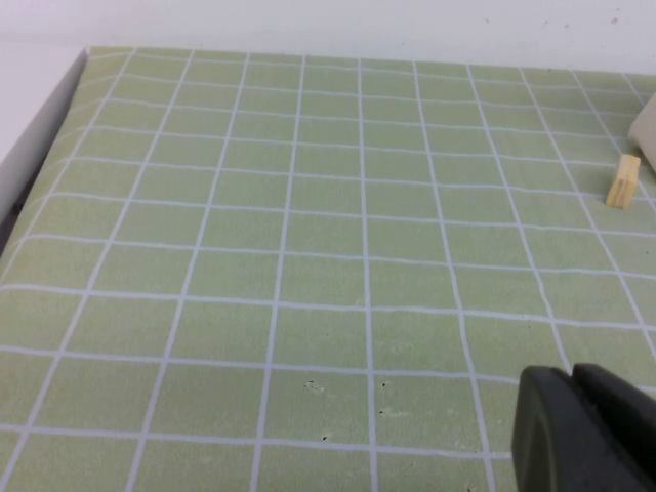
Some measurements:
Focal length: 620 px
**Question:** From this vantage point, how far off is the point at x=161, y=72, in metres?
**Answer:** Maybe 0.532 metres.

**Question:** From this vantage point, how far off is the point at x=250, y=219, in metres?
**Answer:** Maybe 0.384 metres.

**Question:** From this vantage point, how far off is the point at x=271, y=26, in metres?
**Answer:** Maybe 0.574 metres.

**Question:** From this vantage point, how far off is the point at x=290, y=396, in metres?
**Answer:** Maybe 0.285 metres.

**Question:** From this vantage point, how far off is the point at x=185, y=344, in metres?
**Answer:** Maybe 0.304 metres.

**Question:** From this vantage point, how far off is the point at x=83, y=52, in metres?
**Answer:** Maybe 0.565 metres.

